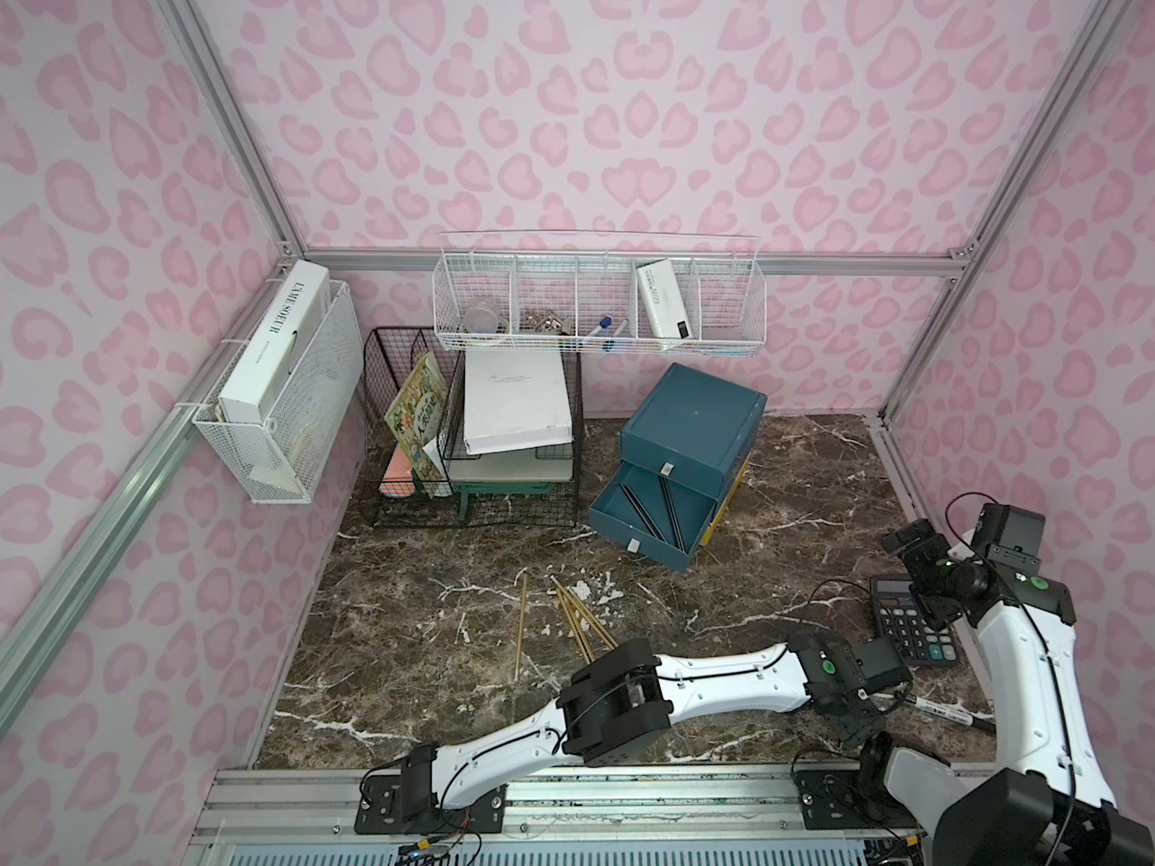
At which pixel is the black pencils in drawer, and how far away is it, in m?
(647, 522), 0.951 m
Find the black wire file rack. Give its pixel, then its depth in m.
(454, 436), 0.949 m
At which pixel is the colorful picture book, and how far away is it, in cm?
(414, 417), 100.0 cm
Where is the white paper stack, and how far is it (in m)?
(516, 403), 0.907 m
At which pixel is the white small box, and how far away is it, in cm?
(658, 279), 92.6 cm
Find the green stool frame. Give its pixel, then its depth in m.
(463, 489), 0.977 m
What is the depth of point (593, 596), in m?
0.952
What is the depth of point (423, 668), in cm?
87.7
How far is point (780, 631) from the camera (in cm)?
90.6
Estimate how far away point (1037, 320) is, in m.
0.859
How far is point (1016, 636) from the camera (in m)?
0.495
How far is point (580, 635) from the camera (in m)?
0.902
